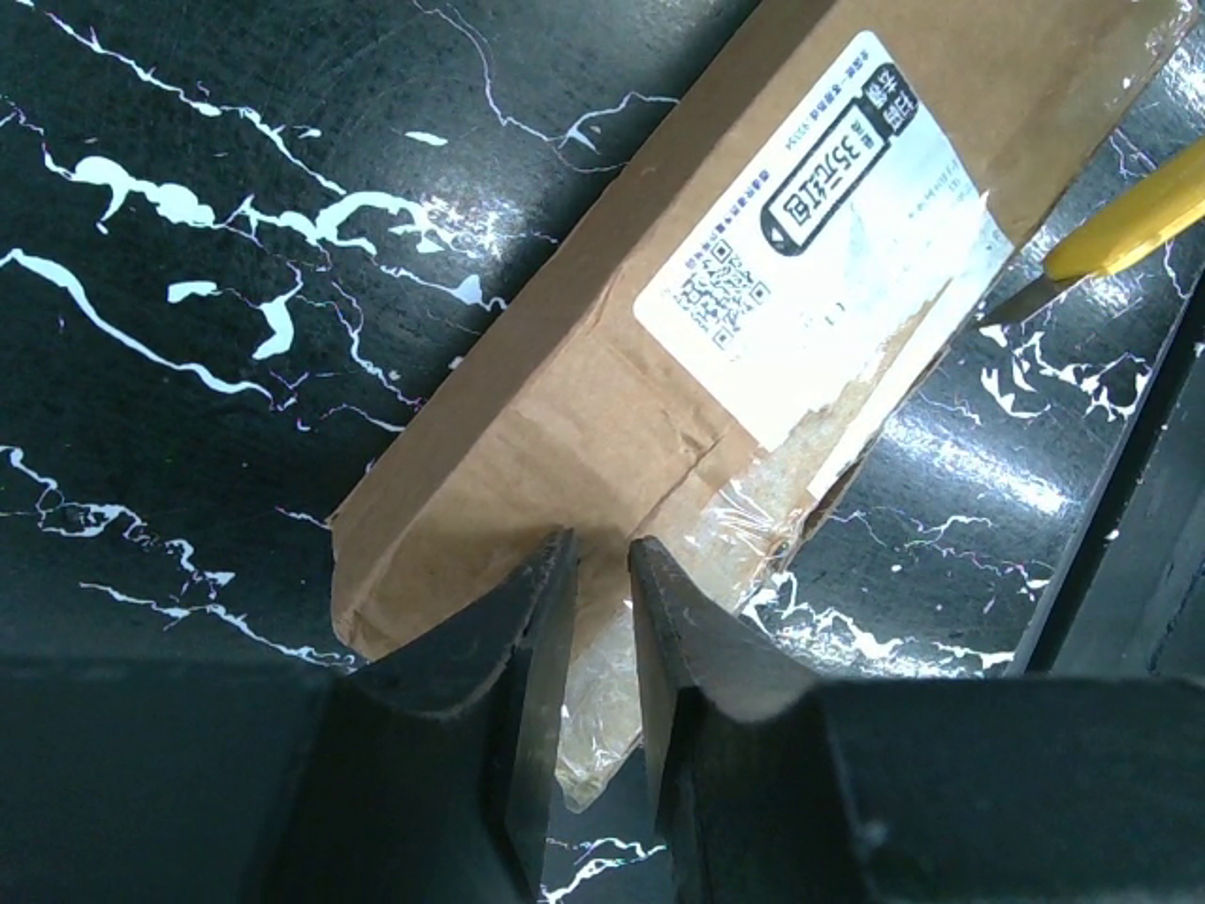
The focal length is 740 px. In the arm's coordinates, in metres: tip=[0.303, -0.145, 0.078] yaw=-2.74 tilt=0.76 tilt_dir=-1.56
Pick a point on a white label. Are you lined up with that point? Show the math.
White label: pixel (855, 221)
Going straight down, the gripper lands at: (595, 554)
Offset right in the picture ≈ 0.054 m
Offset up in the picture ≈ 0.068 m
Picture right, in the arm's axes = (cos(yaw), sin(yaw)) = (cos(-2.74), sin(-2.74)) = (-0.920, -0.391)
Picture up, in the arm's axes = (-sin(yaw), cos(yaw)) = (0.391, -0.920)
Move = offset right × picture right + offset up × picture up = 0.054 × (-0.920, -0.391) + 0.068 × (0.391, -0.920) = (-0.023, -0.084) m
New position = tip + move = (0.303, -0.145) + (-0.023, -0.084) = (0.280, -0.229) m
Length of the move = √((-0.023)² + (-0.084)²) = 0.087 m
Lined up (within 0.02 m)? 0.087 ≥ 0.02, so no
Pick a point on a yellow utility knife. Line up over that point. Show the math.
Yellow utility knife: pixel (1164, 202)
Going straight down, the gripper lands at: (595, 554)
Offset right in the picture ≈ 0.120 m
Offset up in the picture ≈ 0.074 m
Picture right, in the arm's axes = (cos(yaw), sin(yaw)) = (cos(-2.74), sin(-2.74)) = (-0.920, -0.391)
Picture up, in the arm's axes = (-sin(yaw), cos(yaw)) = (0.391, -0.920)
Move = offset right × picture right + offset up × picture up = 0.120 × (-0.920, -0.391) + 0.074 × (0.391, -0.920) = (-0.081, -0.115) m
New position = tip + move = (0.303, -0.145) + (-0.081, -0.115) = (0.222, -0.260) m
Length of the move = √((-0.081)² + (-0.115)²) = 0.141 m
Lined up already (within 0.02 m)? 0.141 ≥ 0.02, so no
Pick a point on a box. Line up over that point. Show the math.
Box: pixel (712, 347)
Going straight down, the gripper lands at: (595, 554)
Offset right in the picture ≈ 0.023 m
Offset up in the picture ≈ 0.042 m
Picture right, in the arm's axes = (cos(yaw), sin(yaw)) = (cos(-2.74), sin(-2.74)) = (-0.920, -0.391)
Picture up, in the arm's axes = (-sin(yaw), cos(yaw)) = (0.391, -0.920)
Move = offset right × picture right + offset up × picture up = 0.023 × (-0.920, -0.391) + 0.042 × (0.391, -0.920) = (-0.005, -0.048) m
New position = tip + move = (0.303, -0.145) + (-0.005, -0.048) = (0.298, -0.193) m
Length of the move = √((-0.005)² + (-0.048)²) = 0.048 m
Lined up already (within 0.02 m)? 0.048 ≥ 0.02, so no
